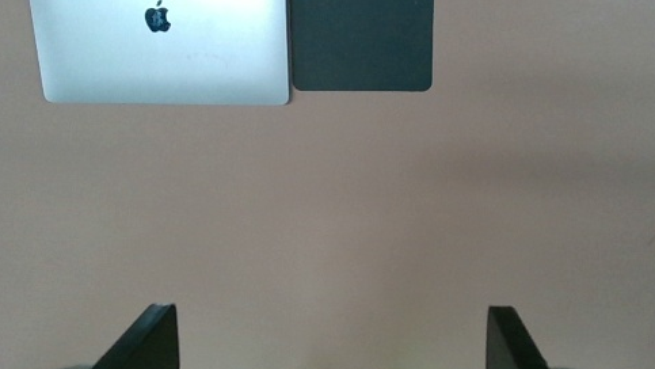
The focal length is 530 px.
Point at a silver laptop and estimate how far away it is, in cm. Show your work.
Pixel: (160, 10)
Opposite edges: (31, 13), (285, 9)
Size in pixels = sqrt((285 - 31)^2 + (13 - 9)^2) = 254 px
Real size ≈ 30.2 cm
Distance = focal length * real size / size in pixels = 530 * 30.2 / 254 = 63.0 cm
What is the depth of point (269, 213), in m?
0.67
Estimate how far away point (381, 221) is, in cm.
66.0
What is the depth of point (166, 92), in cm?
62.7
